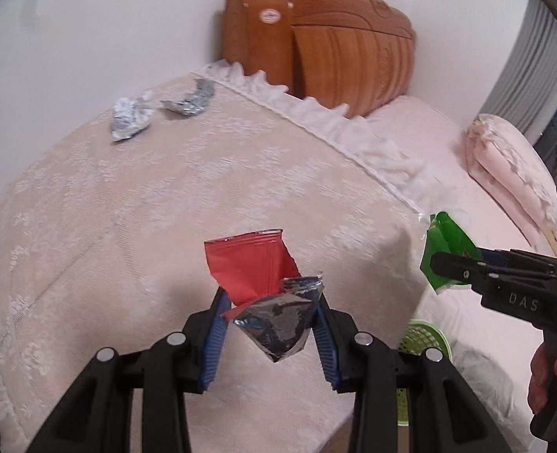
range delta the spot at pixel column 464, row 174 minus the spot at pixel column 159, row 196: 26.8 inches
range delta the spot at pixel column 426, row 301 minus the spot at pixel column 125, row 249: 13.8 inches
range delta the spot at pixel column 126, row 308 minus the spot at pixel column 318, row 441: 1.7 inches
the spot at pixel column 464, row 174–the spot at pixel column 126, row 308 distance: 53.3 inches
the spot at pixel column 247, row 77 z-depth: 16.5 inches
